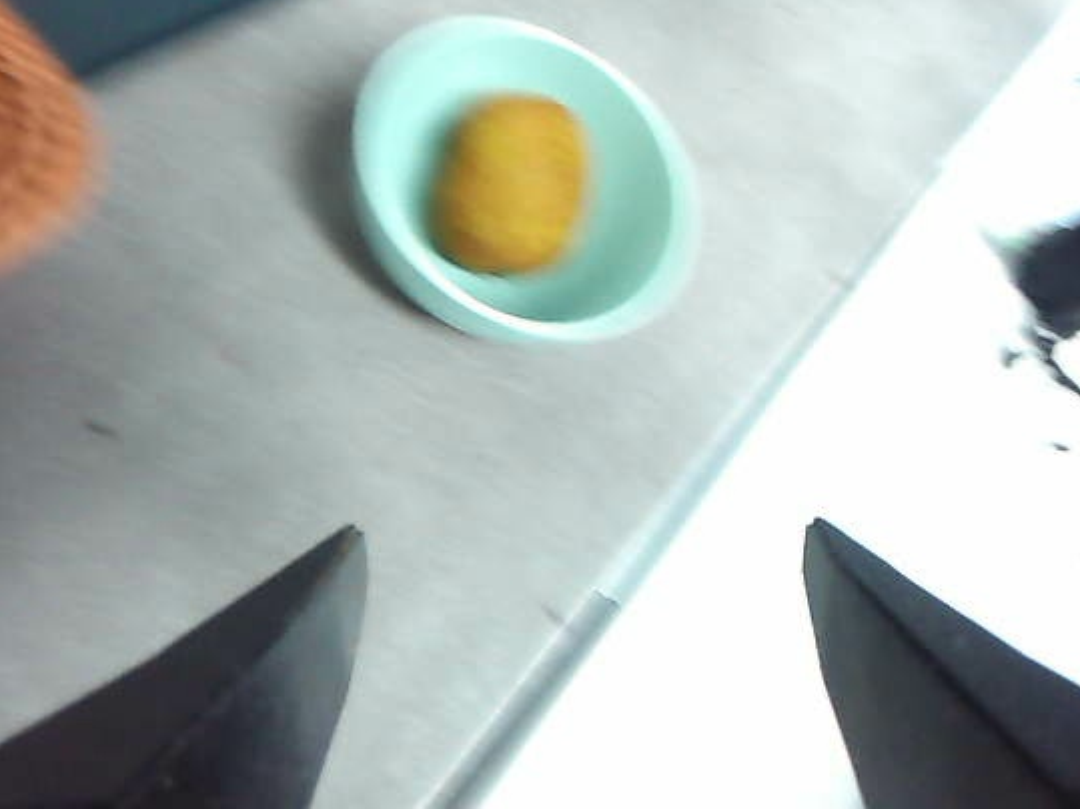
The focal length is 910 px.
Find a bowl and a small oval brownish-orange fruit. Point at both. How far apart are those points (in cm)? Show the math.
Bowl: pixel (628, 259), depth: about 33.9 cm
Small oval brownish-orange fruit: pixel (513, 183), depth: about 31.6 cm
Offset across the image: about 4.8 cm
Depth offset = 33.9 - 31.6 = 2.3 cm
Total distance = sqrt(offset across the image^2 + depth offset^2) = sqrt(4.8^2 + 2.3^2) = 5.3 cm
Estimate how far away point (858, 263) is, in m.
0.451
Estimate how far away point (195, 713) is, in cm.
7.9
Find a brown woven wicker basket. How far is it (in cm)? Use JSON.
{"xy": [15, 133], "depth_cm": 23.5}
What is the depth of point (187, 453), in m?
0.280
